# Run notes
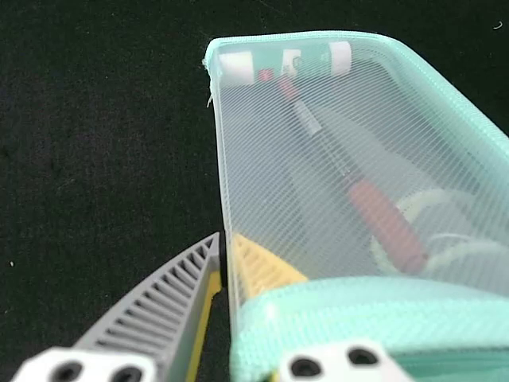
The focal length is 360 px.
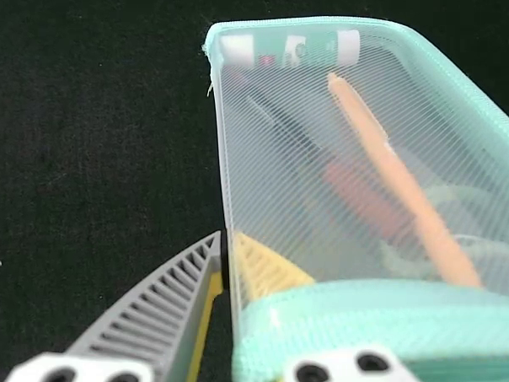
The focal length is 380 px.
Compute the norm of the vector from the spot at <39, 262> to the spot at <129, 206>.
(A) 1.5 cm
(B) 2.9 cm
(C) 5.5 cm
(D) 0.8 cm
(C)
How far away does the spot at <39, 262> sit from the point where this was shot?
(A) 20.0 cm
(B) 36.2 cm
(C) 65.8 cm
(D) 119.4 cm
(A)
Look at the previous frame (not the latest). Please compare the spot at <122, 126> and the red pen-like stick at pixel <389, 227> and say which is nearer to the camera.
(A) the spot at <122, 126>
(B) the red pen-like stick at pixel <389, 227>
(B)
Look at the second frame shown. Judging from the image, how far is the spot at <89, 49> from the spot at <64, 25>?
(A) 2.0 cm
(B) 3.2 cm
(A)
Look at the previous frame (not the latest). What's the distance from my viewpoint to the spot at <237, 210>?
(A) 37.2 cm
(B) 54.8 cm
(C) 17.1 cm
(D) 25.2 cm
(C)
